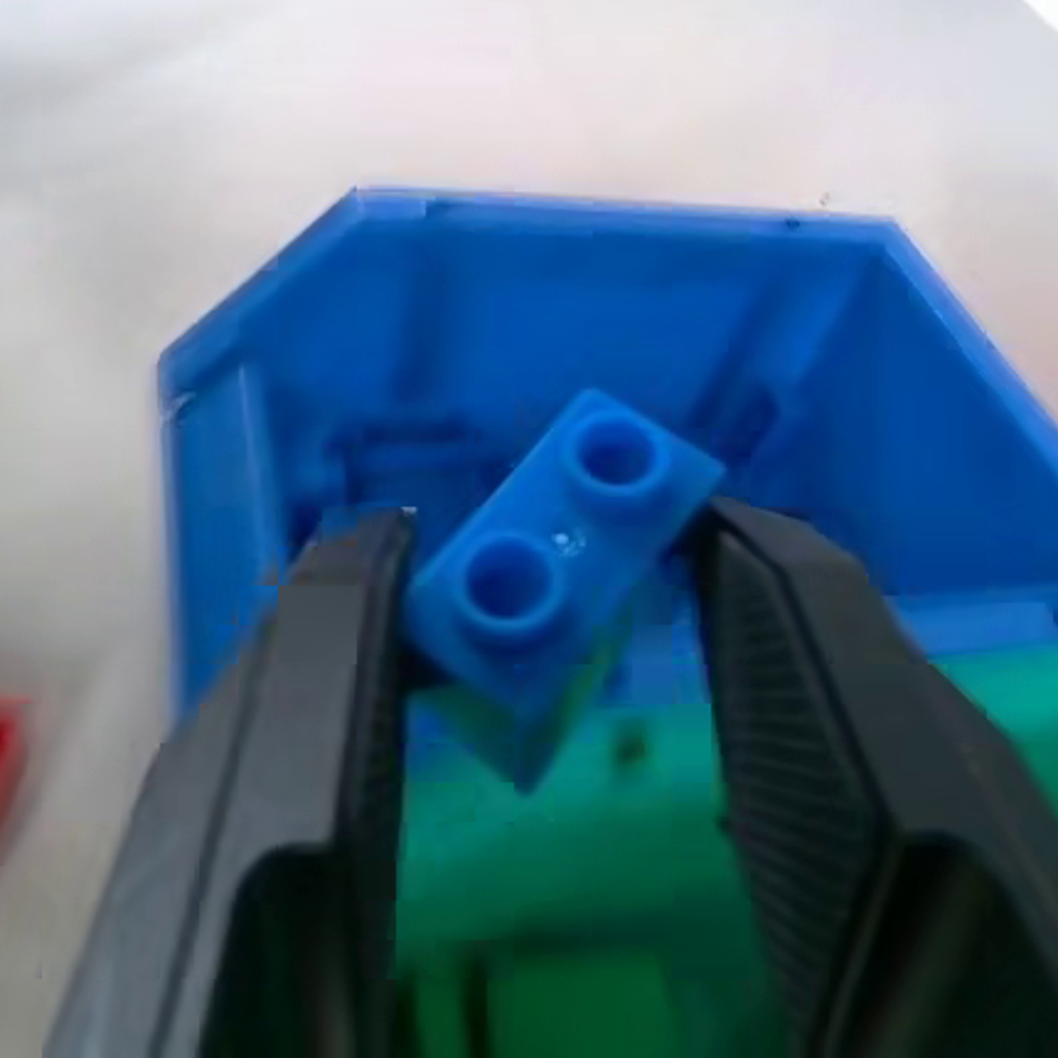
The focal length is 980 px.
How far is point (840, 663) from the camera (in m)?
0.067
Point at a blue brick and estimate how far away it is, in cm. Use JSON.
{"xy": [527, 589], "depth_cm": 8.8}
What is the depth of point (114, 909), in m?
0.056
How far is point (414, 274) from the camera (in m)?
0.204
